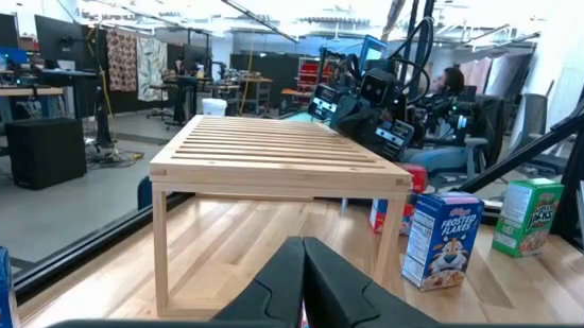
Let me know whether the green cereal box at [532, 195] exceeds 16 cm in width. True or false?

False

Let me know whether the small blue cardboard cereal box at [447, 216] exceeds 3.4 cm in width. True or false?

True

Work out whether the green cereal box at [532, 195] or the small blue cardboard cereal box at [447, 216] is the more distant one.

The green cereal box

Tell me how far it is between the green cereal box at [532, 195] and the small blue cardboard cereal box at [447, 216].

21.6 cm

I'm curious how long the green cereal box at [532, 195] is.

12.8 cm

